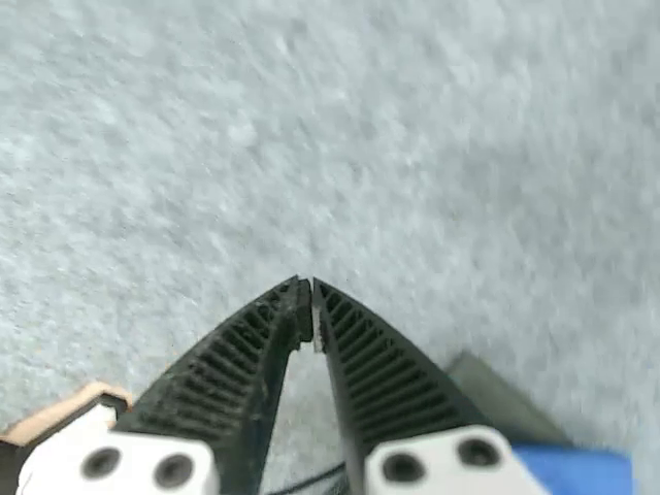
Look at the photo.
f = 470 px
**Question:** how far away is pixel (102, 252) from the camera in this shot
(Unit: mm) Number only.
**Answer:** 237

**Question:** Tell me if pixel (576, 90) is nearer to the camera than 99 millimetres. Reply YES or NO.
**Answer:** NO

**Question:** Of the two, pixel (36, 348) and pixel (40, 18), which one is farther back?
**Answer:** pixel (36, 348)

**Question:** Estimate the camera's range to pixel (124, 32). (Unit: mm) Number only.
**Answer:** 211

